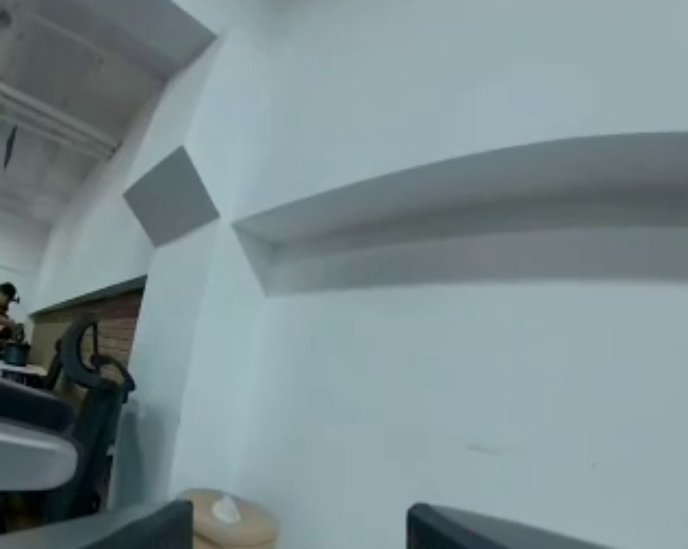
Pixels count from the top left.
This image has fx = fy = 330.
**Question:** Which is closer to the camera if you compare pixel column 567, row 524 and pixel column 502, row 131?
**Answer:** Pixel column 567, row 524.

**Question:** What's the depth of pixel column 554, row 374 in this frame, in millimetres?
**Answer:** Approx. 476 mm.

**Question:** Find the real distance, not the image one, between pixel column 502, row 131 and pixel column 81, row 484. (in millimetres)
**Answer:** Approx. 994 mm.

**Question:** Okay, pixel column 274, row 324 versus pixel column 176, row 415: which one's closer to the camera?
**Answer:** Pixel column 176, row 415.

**Question:** Looking at this photo, what's the depth of pixel column 103, row 439, in millimetres?
**Answer:** Approx. 496 mm.

**Question:** How far does pixel column 81, row 484 lie from the point of view of this shot, in millimetres?
**Answer:** Approx. 426 mm.

**Question:** Estimate how far pixel column 567, row 524 lies from pixel column 176, row 415 in the physical scene. (in millimetres)
**Answer:** Approx. 776 mm.

